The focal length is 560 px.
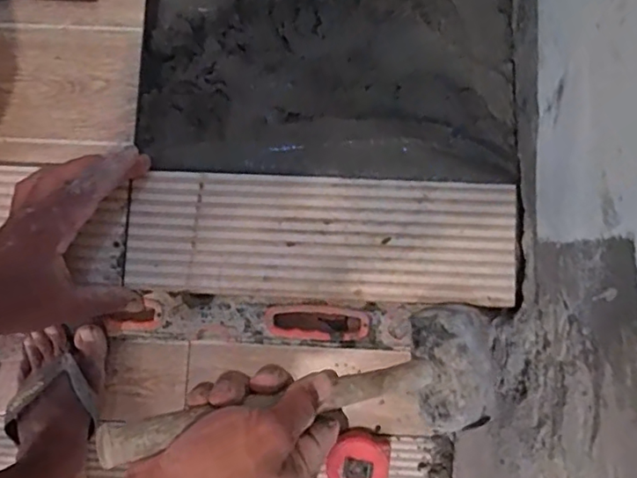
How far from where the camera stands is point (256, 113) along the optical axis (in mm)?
482

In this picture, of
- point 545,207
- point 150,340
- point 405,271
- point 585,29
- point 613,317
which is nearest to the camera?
point 613,317

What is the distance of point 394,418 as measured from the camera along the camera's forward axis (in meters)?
0.679

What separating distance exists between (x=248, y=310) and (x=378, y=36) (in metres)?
0.348

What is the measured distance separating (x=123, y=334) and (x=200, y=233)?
0.280m

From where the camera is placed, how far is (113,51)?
0.482 metres

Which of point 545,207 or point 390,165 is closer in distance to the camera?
point 545,207

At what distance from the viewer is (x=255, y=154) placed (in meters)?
0.472

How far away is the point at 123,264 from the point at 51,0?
0.792ft

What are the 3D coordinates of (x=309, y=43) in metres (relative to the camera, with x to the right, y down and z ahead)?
(-0.008, -0.171, 0.489)

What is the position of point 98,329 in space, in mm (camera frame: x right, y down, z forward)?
(-256, 105, 649)

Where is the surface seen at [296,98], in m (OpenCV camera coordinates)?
(-0.019, -0.122, 0.485)

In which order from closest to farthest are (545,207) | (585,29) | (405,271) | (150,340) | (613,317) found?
(613,317)
(585,29)
(545,207)
(405,271)
(150,340)

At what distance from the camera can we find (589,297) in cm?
30.4

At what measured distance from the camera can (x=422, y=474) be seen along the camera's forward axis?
2.177ft

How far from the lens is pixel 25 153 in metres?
0.480

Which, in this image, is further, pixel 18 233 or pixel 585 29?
pixel 18 233

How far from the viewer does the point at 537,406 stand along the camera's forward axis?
38.0cm

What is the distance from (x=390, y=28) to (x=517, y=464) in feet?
1.196

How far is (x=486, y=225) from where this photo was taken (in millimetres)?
457

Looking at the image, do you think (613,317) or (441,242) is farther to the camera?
(441,242)

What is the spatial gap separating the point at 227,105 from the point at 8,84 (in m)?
0.189

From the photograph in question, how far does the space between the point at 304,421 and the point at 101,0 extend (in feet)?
1.306
